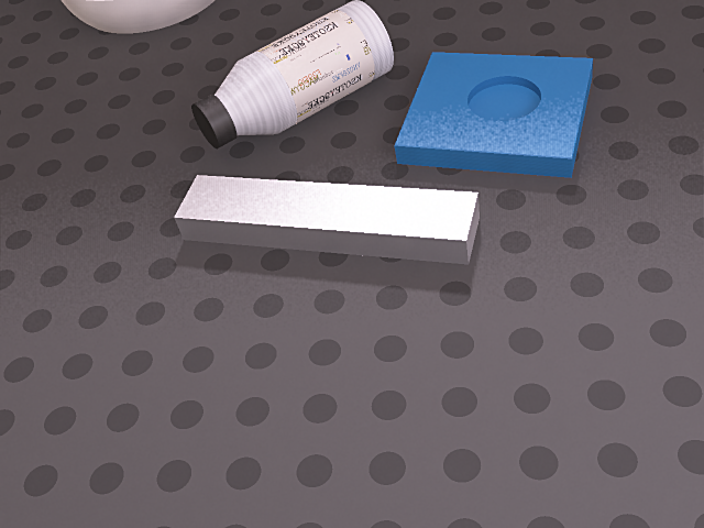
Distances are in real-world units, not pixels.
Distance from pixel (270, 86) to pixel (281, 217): 91 mm
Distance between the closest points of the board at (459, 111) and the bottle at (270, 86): 21 mm
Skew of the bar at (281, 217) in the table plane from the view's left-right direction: 15°
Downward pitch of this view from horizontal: 46°
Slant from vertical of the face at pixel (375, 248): 0°
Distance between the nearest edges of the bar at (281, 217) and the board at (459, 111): 37 mm
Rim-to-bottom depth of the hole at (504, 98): 6 mm
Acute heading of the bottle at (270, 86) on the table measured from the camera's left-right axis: 35°
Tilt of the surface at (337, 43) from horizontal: 40°
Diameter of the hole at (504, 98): 43 mm
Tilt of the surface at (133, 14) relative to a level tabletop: 78°
